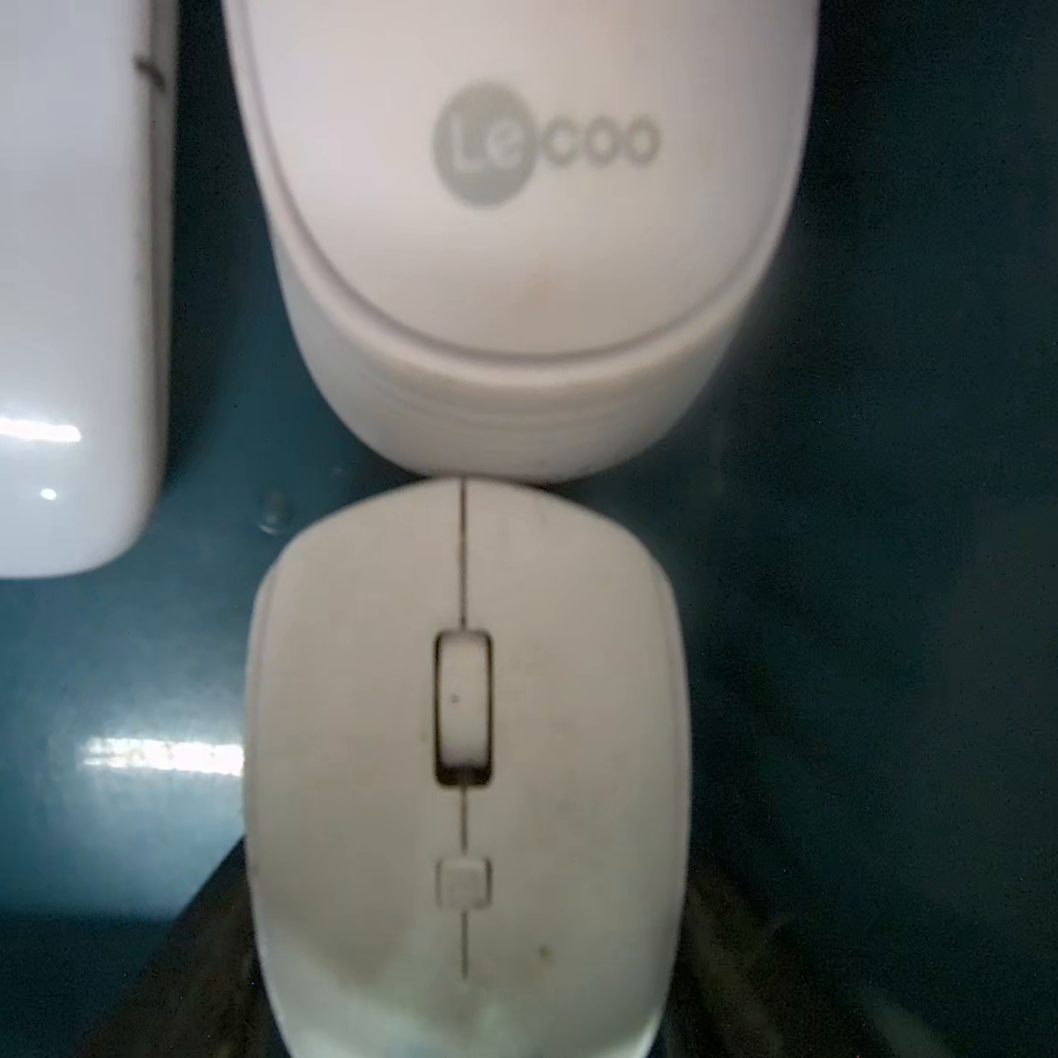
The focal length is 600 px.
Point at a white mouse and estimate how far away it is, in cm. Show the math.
Location: (466, 674)
Edges: (246, 768), (689, 768)
Span in the image = 689 - 246 = 443 px
Actual span ≈ 5.2 cm
Depth = focal length × actual span / span in the image = 600 × 5.2 / 443 = 7.0 cm
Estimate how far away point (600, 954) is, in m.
0.068
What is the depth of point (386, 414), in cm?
6.7
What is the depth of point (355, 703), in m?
0.069
